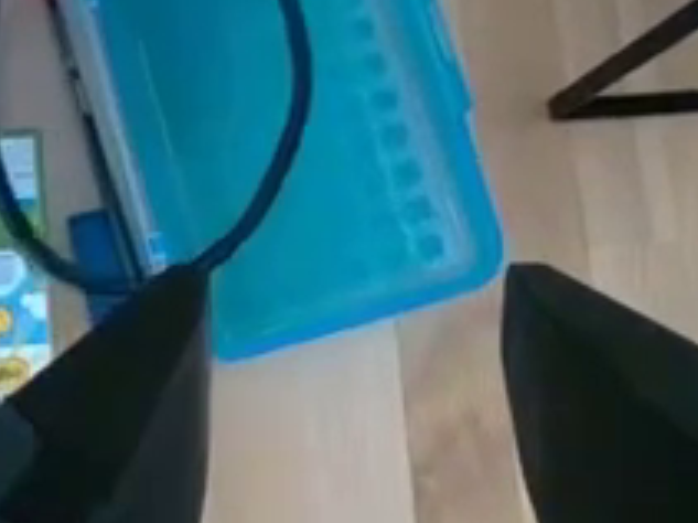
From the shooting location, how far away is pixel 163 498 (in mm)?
84

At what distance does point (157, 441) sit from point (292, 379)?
388mm

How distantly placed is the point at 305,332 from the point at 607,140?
0.18m

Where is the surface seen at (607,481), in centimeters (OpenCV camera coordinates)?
(1.9, 1.6, 8.5)

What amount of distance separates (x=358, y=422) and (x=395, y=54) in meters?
0.16

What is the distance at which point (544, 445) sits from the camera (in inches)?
3.81

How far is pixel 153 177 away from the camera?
1.477ft

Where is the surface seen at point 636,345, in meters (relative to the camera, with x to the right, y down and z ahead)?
(0.022, 0.006, 0.088)

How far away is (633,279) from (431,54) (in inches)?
5.69

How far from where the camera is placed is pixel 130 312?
0.09 metres

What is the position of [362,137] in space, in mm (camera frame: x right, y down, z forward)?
(5, -55, 472)

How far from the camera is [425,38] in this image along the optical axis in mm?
461

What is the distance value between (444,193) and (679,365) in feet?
1.28

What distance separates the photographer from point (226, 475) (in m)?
0.45

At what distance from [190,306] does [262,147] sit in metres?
0.38

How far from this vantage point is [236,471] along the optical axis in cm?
45.5

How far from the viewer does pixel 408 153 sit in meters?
0.47

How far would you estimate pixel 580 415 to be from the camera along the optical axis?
8.8cm
